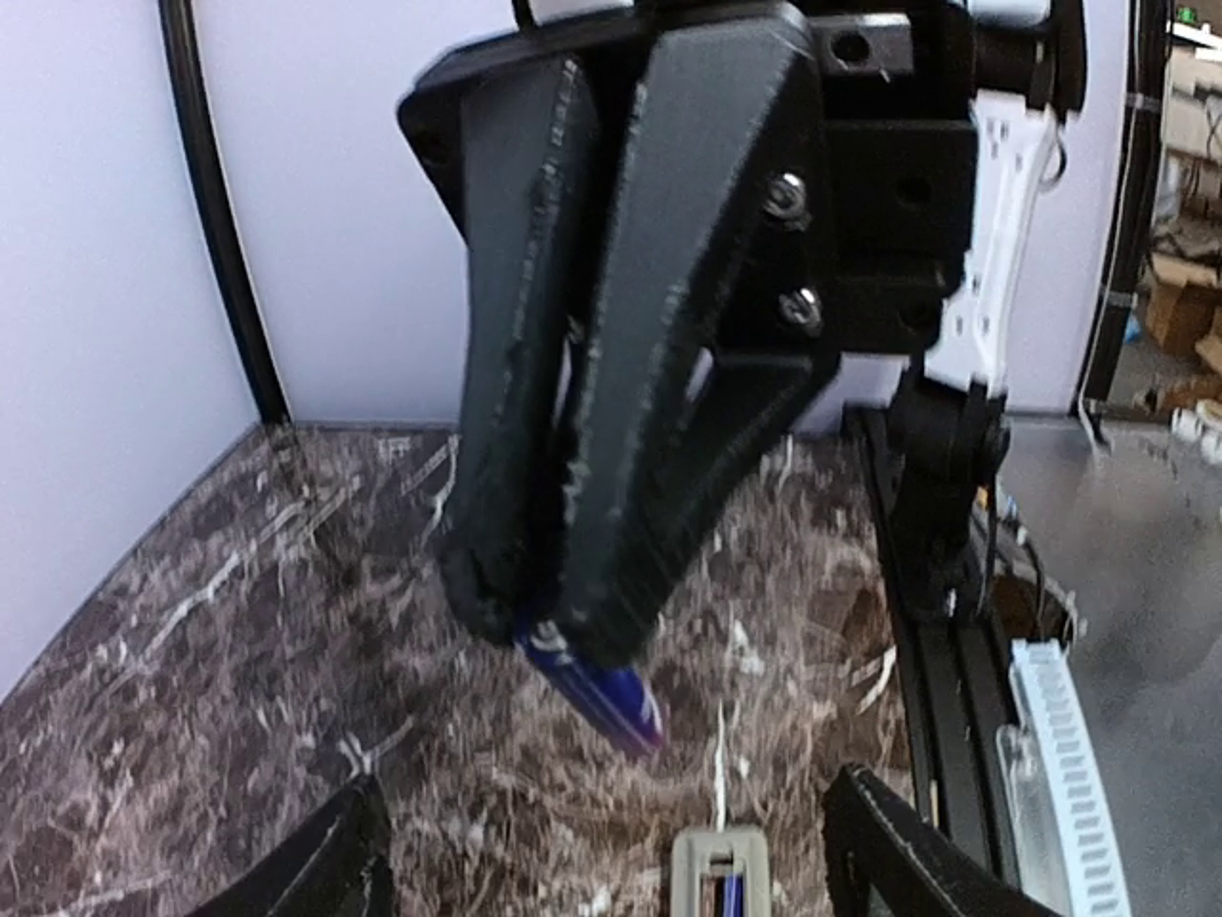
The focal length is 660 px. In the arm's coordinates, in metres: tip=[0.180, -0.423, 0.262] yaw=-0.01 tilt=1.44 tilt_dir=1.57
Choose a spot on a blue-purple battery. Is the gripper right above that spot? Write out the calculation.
Blue-purple battery: pixel (613, 698)
Going straight down, the gripper lands at: (611, 808)
Gap right in the image ≈ 0.002 m
Gap up in the image ≈ 0.001 m
Image right, in the arm's axes = (cos(yaw), sin(yaw)) = (cos(-0.01), sin(-0.01)) = (1.000, -0.010)
Image up, in the arm's axes = (-sin(yaw), cos(yaw)) = (0.010, 1.000)
Move = gap right × image right + gap up × image up = 0.002 × (1.000, -0.010) + 0.001 × (0.010, 1.000) = (0.002, 0.001) m
Target = tip + move = (0.180, -0.423) + (0.002, 0.001) = (0.182, -0.422) m
Length of the move = √(0.002² + 0.001²) = 0.002 m
Lined up (within 0.02 m)? 0.002 < 0.02, so yes
